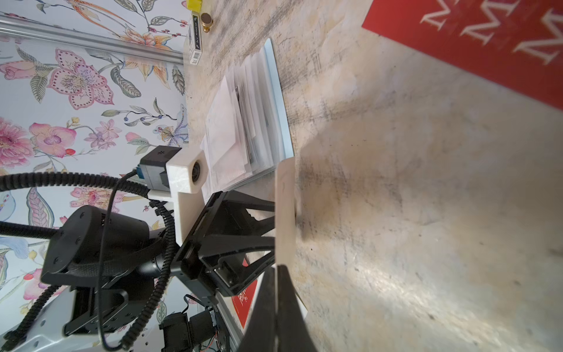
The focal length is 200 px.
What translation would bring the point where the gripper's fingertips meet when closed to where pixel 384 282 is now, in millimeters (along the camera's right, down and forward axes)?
(77, 24, 43)

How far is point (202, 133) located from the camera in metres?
0.559

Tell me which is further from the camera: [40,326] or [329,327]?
[40,326]

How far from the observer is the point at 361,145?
14.7 centimetres

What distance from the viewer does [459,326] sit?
105 mm

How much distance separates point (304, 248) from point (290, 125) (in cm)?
12.4

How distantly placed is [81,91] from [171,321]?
694 millimetres

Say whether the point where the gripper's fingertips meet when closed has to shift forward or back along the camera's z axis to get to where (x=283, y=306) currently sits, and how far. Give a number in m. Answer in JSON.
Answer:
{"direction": "back", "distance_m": 0.026}

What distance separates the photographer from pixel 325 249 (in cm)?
18.4

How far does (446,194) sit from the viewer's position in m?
0.106

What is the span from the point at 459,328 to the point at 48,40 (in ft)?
3.288

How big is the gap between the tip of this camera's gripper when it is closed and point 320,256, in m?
0.108

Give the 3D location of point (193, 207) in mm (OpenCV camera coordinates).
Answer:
(-81, 36, 196)

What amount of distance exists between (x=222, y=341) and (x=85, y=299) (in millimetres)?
377

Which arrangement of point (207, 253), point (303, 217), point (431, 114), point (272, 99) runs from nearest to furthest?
1. point (431, 114)
2. point (207, 253)
3. point (303, 217)
4. point (272, 99)

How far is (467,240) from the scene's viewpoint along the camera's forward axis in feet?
0.329

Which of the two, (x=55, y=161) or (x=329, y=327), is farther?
(x=55, y=161)

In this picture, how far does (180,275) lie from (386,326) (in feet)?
0.541

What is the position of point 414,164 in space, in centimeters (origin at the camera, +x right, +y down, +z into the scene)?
(8.4, -0.2, 11.9)

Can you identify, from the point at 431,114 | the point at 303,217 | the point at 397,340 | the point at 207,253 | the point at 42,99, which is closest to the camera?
the point at 431,114

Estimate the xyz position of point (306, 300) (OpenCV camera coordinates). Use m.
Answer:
(0.034, 0.132, 0.212)

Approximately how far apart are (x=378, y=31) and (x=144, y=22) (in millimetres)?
707

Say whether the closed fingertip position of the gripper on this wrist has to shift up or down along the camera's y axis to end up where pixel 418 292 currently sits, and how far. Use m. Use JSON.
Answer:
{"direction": "down", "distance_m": 0.020}

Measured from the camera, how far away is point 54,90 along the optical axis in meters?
0.592

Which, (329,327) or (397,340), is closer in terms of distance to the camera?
(397,340)

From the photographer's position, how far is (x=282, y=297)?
0.073 m

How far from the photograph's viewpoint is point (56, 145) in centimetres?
59.7
